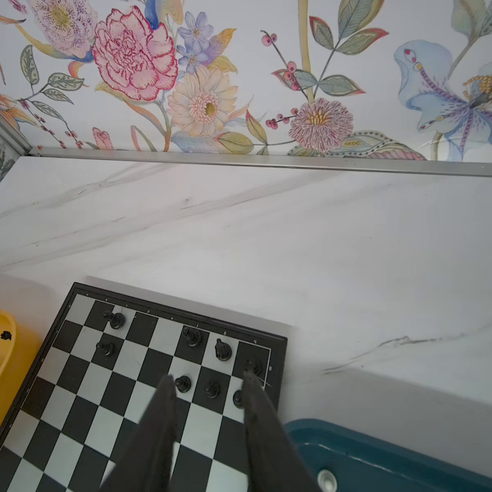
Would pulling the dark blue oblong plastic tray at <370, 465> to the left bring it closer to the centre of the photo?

yes

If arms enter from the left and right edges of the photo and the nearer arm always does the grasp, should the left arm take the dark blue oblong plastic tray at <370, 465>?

no

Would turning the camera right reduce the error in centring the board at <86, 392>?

no

